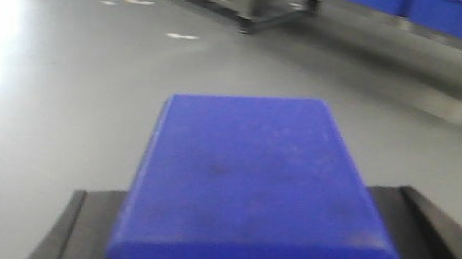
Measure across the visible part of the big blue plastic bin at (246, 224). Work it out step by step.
Real span: about 4.1 cm
Edges: (116, 224), (382, 224)
Apparent span = 382 - 116 = 266 px
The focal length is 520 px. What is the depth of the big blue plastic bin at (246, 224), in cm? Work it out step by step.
Depth = focal length * real span / apparent span = 520 * 4.1 / 266 = 8.0 cm
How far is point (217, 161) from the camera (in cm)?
9.6
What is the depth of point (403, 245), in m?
0.096
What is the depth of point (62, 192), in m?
1.550
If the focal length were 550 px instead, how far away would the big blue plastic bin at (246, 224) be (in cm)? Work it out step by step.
Depth = focal length * real span / apparent span = 550 * 4.1 / 266 = 8.5 cm
